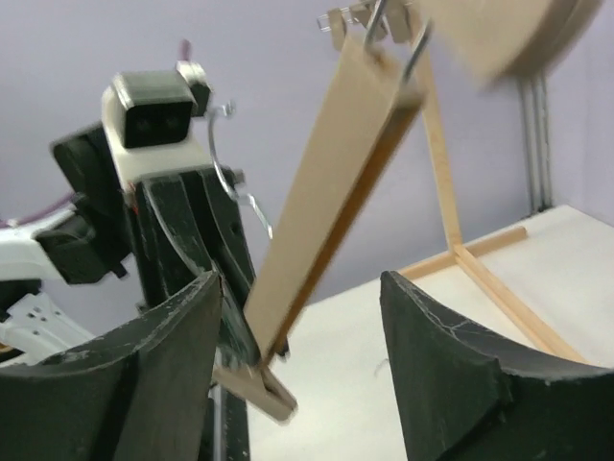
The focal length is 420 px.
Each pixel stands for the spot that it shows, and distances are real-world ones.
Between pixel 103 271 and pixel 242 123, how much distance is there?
444 mm

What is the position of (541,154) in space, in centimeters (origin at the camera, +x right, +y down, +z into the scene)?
(47.0, -15.3, 82.9)

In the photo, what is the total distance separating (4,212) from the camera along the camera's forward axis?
2.347ft

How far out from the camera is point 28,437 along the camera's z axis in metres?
0.05

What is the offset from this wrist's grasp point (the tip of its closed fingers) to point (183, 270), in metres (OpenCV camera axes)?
(-0.073, 0.007, 0.103)

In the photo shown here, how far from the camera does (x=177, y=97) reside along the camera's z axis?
0.24 meters

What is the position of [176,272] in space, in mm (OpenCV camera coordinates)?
(-80, 26, 253)

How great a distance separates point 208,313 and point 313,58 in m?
0.66

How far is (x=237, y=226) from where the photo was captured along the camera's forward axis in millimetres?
262

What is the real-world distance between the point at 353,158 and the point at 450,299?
2.103ft

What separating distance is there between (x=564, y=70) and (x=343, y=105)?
76.8 centimetres

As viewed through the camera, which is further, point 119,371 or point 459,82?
point 459,82

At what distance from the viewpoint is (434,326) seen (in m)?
0.09

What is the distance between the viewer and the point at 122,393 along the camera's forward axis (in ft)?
0.22

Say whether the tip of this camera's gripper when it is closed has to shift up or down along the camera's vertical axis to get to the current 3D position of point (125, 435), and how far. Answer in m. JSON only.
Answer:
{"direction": "down", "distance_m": 0.017}

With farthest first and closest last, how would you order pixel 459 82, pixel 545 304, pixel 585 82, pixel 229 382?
pixel 459 82 > pixel 585 82 > pixel 545 304 > pixel 229 382

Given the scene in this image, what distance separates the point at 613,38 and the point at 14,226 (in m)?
0.81

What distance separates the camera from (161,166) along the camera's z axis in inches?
10.04

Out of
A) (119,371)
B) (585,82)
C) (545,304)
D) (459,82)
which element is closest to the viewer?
(119,371)

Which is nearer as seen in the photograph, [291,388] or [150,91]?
[150,91]

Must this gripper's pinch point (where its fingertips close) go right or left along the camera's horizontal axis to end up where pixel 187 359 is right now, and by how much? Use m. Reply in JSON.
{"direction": "left", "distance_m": 0.028}

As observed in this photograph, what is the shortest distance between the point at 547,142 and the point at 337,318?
540mm

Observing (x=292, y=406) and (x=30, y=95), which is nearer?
(x=292, y=406)

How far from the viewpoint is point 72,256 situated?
357mm

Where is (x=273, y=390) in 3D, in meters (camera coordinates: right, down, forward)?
(-0.020, 0.097, 0.250)

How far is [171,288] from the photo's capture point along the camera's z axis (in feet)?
0.84

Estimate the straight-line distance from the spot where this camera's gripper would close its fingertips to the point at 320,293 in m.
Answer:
0.76
